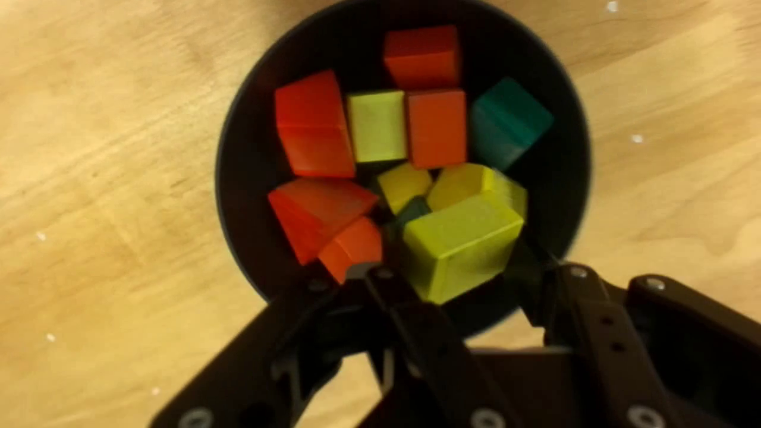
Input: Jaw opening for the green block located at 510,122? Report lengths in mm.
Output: About 37 millimetres, judging by the image.
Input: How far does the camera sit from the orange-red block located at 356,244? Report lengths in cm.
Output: I'd say 21.5 centimetres.
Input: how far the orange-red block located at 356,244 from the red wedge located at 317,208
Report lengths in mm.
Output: Around 27 millimetres, point to point.
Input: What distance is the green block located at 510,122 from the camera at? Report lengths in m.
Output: Approximately 0.207 metres.
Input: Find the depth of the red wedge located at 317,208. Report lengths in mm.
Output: Roughly 219 millimetres from the viewpoint.
